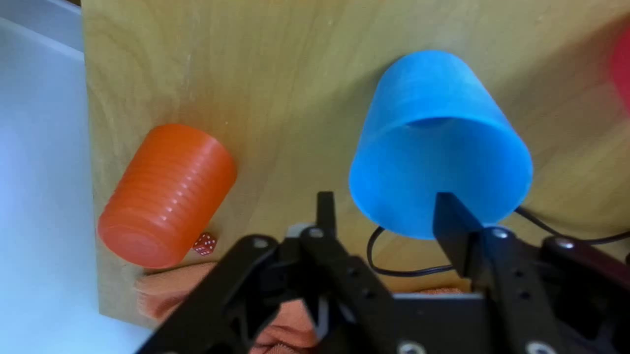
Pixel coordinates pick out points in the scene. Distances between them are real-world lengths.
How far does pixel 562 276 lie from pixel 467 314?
0.046 meters

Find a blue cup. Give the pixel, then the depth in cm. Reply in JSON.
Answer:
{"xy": [428, 93], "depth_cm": 15.2}

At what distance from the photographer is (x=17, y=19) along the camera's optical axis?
3.046 feet

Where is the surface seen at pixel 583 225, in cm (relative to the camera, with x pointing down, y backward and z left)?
(3.7, -27.9, -20.6)

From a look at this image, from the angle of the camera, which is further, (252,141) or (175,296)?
(175,296)

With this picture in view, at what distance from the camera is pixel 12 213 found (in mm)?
640

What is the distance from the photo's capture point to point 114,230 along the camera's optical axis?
0.223m

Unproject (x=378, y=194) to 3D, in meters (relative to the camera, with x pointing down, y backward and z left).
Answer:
(0.009, -0.192, -0.032)

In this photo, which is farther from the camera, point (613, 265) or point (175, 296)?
point (175, 296)

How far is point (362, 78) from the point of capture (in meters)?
0.223

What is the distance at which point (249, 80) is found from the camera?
0.236m

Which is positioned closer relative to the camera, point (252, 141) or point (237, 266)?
point (237, 266)

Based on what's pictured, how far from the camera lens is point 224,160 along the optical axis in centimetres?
27.6

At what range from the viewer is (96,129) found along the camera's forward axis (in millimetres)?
285

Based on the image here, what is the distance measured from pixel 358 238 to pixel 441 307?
0.240m

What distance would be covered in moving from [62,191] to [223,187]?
59.8 cm

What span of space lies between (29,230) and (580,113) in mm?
792

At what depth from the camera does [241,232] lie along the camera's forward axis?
35.2cm
